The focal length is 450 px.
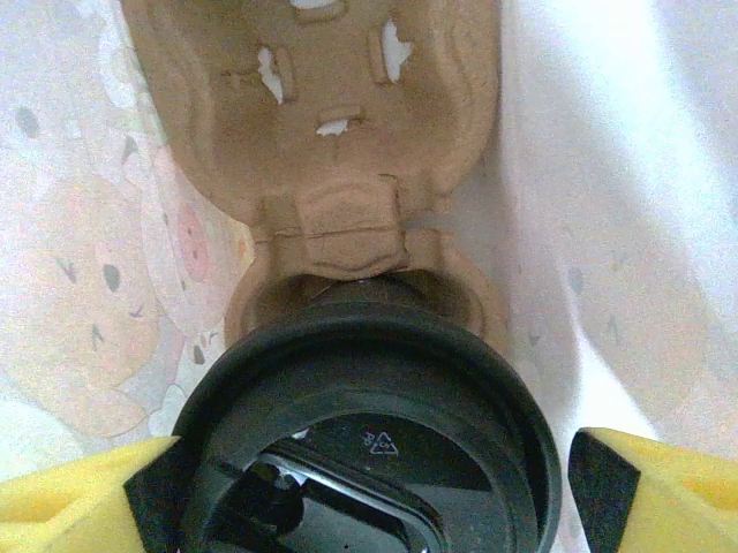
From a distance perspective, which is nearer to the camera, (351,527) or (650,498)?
(650,498)

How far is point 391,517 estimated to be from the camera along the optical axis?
8.9 cm

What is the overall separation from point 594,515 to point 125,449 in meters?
0.090

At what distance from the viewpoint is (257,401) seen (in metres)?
0.087

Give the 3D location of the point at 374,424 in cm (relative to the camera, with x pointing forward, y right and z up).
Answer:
(8.4, 0.0, -2.8)

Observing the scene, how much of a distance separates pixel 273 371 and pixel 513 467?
1.96 inches

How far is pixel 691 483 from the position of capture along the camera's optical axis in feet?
0.226

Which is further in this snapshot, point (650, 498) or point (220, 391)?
point (220, 391)

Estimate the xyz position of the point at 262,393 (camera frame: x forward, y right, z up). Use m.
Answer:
(0.087, -0.021, -0.023)

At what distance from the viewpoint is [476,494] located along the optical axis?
8.6 cm

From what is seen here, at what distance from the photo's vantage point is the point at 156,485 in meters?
0.081

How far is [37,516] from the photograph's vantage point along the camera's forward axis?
0.069 m

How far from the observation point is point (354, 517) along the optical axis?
0.088 meters

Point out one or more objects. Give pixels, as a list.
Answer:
- brown pulp carrier (313, 128)

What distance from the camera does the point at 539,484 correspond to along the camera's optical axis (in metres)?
0.097

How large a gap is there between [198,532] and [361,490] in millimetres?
32

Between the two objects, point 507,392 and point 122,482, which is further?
point 507,392
